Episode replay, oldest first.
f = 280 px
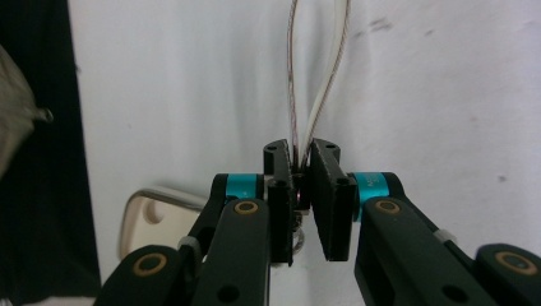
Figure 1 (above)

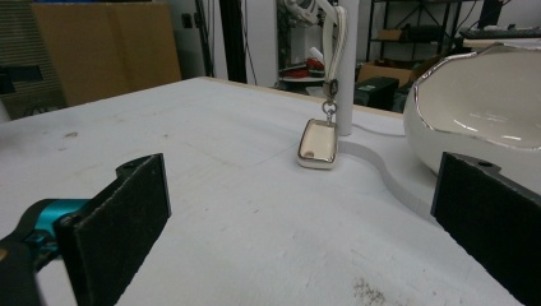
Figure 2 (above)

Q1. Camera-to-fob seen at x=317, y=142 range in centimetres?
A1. about 31.0 centimeters

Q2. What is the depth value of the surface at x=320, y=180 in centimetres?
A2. about 27.1 centimeters

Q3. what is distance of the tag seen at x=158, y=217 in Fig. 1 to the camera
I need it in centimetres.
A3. about 13.9 centimeters

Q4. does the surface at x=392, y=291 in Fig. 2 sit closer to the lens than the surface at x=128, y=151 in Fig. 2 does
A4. yes

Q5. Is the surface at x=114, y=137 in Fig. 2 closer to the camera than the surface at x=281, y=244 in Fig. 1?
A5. no

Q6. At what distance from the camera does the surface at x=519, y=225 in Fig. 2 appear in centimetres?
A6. about 6.7 centimeters

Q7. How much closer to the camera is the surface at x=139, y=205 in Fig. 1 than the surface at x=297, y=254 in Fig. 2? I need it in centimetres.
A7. 5.3 centimeters

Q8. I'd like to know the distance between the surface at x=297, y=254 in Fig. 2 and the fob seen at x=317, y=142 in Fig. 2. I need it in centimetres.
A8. about 14.7 centimeters

